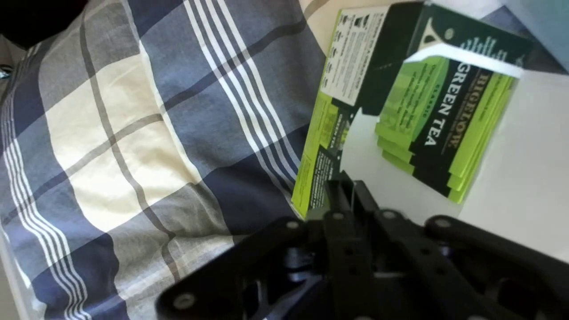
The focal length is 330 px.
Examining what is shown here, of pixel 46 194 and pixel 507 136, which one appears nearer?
pixel 507 136

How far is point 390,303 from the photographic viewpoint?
85 mm

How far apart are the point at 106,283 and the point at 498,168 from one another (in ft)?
1.222

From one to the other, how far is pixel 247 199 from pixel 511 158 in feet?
0.627

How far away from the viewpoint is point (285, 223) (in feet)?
0.395

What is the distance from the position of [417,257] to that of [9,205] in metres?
0.485

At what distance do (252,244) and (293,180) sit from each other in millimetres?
166

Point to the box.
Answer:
(353,55)

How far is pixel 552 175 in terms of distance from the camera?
153mm

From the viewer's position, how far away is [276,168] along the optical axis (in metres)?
0.277

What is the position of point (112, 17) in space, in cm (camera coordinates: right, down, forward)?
(-18.4, -15.3, 34.4)

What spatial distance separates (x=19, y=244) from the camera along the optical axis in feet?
1.321

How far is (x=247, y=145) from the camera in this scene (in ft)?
0.932

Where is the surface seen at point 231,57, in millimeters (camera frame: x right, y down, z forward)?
(-48, -91, 282)

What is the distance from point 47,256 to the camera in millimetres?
387

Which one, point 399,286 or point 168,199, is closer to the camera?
point 399,286

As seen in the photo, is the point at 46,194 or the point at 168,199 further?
the point at 46,194

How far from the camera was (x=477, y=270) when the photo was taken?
108 millimetres
